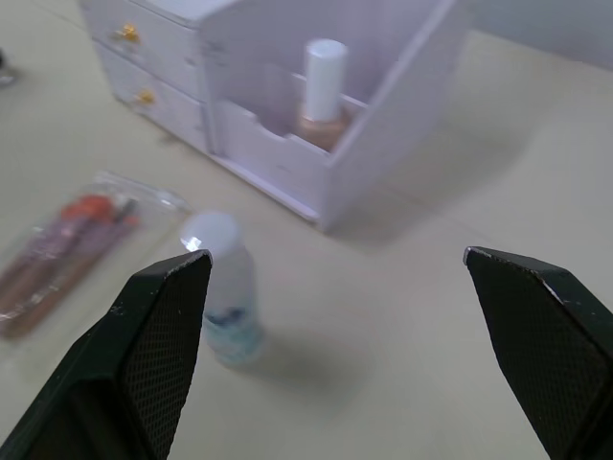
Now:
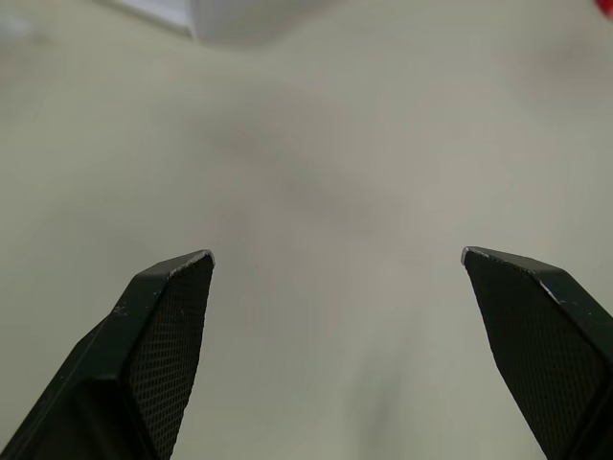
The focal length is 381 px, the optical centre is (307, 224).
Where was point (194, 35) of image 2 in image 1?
[320, 226]
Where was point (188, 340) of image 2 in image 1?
on the gripper
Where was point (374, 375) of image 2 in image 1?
out of view
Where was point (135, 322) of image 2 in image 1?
on the gripper
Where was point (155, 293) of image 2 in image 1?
on the gripper
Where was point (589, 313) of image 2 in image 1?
on the gripper
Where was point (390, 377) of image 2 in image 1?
out of view
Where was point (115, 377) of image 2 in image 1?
on the gripper
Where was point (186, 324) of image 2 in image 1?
on the gripper
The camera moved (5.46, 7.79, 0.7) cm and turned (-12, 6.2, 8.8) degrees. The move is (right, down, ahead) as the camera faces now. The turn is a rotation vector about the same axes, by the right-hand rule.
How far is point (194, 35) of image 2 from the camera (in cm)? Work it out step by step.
In image 1: (320, 226)
Lens distortion: small
Without the rotation = (320, 226) rotated by (12, -6.2, -8.8) degrees = (272, 146)
Parallax in y = 146 - 35 = 111 px
Pixels from centre = 146 - 224 = -78 px
Depth = (focal length · move down - pixels from centre · move ahead) / parallax = (381 · 7.79 - (-78) · 0.7) / 111 = (2967.99 - (-54.6)) / 111 = 3022.59 / 111 = 27.2 cm
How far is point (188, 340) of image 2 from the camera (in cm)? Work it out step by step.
In image 1: it moves with the camera, so can't triangulate
Estimated depth ≈ 8.0 cm
